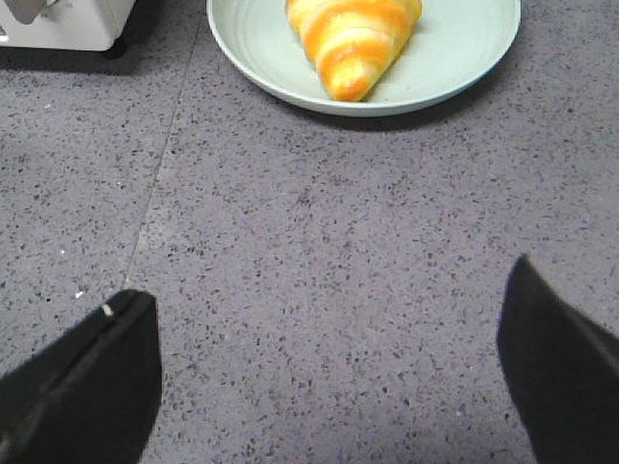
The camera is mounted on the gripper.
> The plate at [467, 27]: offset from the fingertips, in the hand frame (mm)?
The fingertips need to go 95 mm to the right, 25 mm up and 291 mm forward.
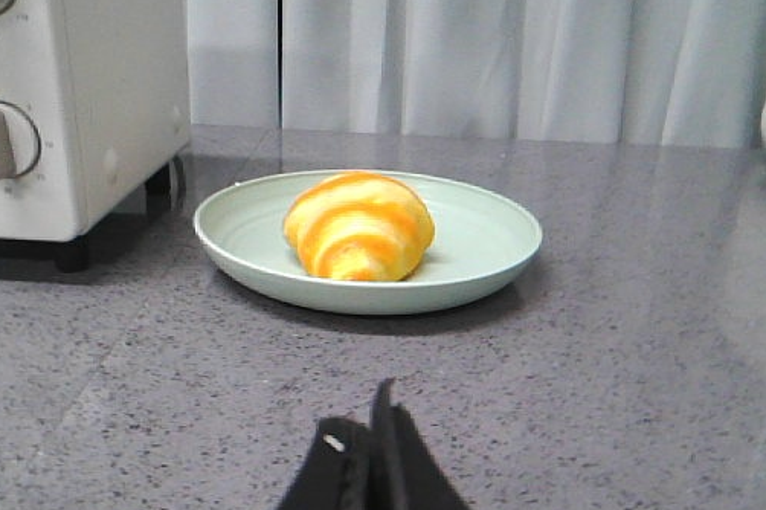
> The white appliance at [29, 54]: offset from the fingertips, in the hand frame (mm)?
The fingertips need to go 153 mm to the left, 40 mm up and 259 mm forward.
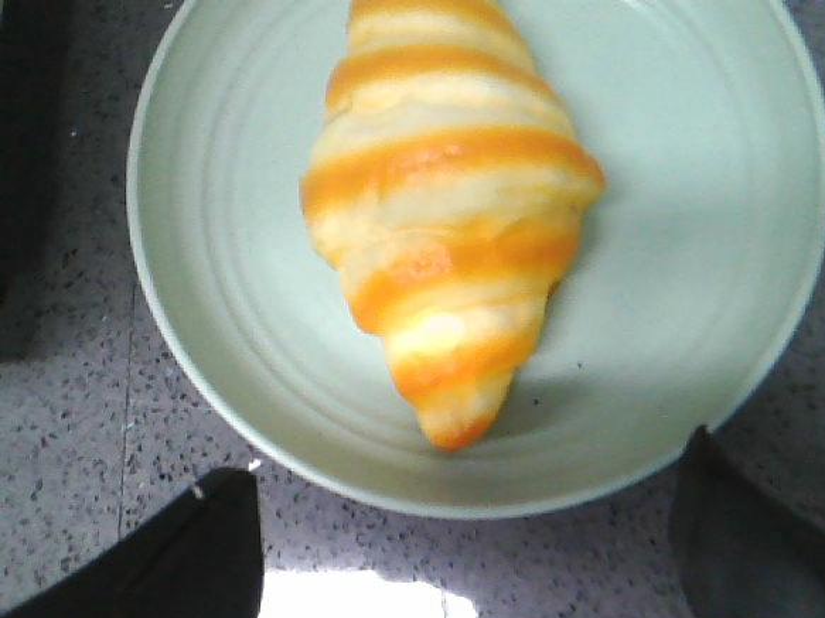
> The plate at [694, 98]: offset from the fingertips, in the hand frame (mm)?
The fingertips need to go 71 mm to the right, 60 mm up and 128 mm forward.
